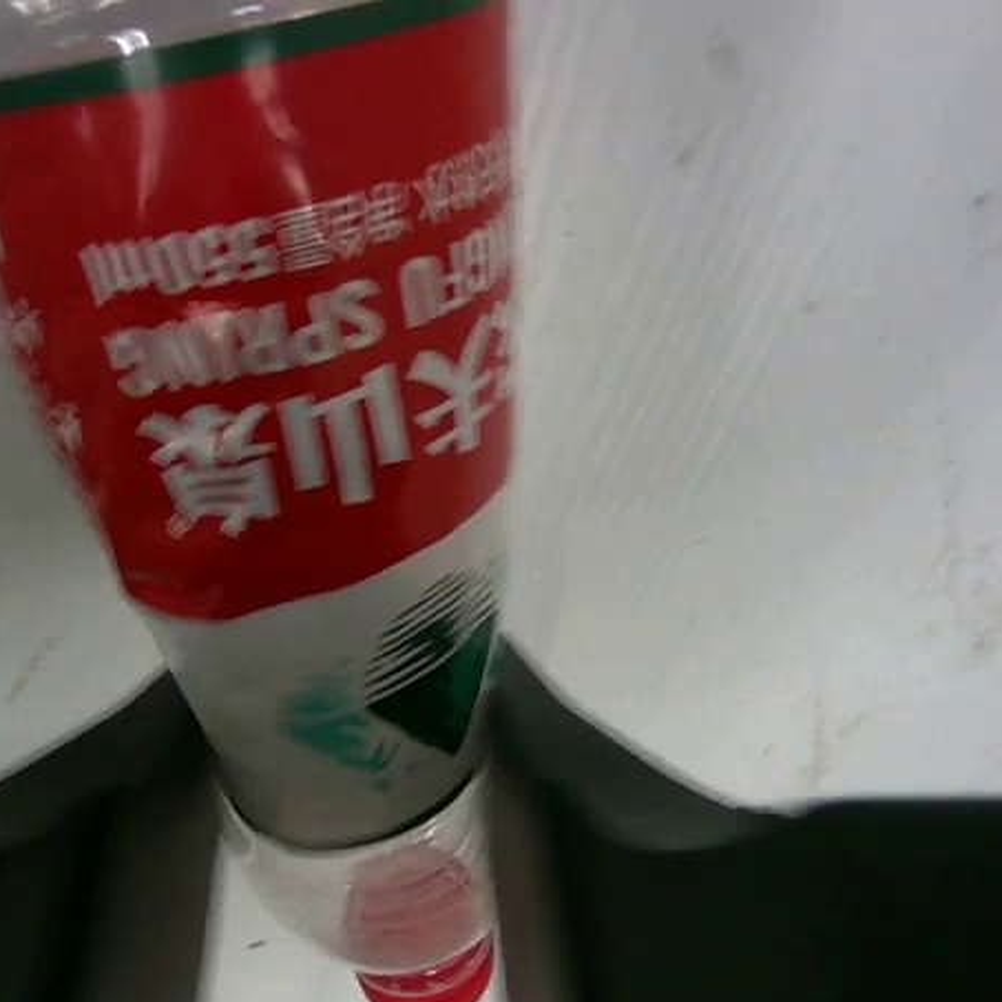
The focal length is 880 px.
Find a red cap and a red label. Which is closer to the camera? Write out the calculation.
Red cap: pixel (430, 996), depth ~ 14.7 cm
Red label: pixel (242, 259), depth ~ 6.8 cm
Comparison: 6.8 < 14.7
Answer: red label
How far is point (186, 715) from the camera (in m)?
0.111
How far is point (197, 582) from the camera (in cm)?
8.6
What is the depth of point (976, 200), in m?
0.155
